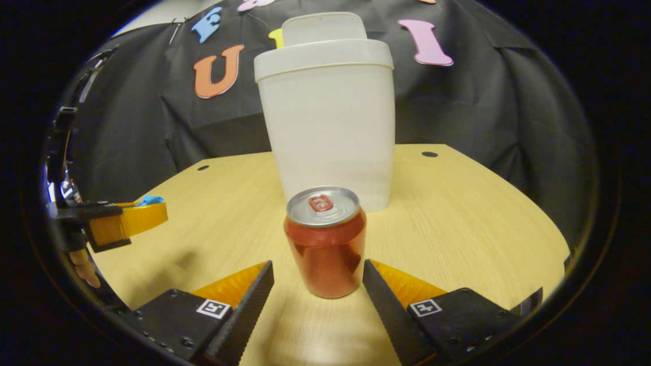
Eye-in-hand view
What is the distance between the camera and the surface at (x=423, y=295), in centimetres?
roughly 8 centimetres

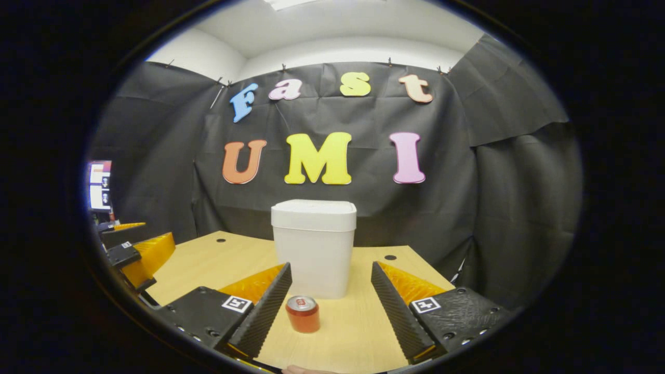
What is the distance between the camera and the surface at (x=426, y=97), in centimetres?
roughly 72 centimetres

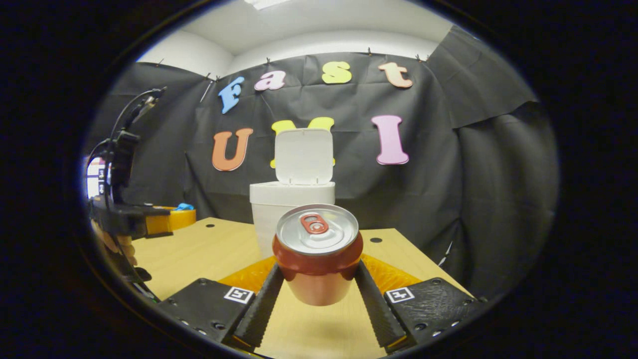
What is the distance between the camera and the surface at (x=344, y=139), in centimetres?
roughly 77 centimetres

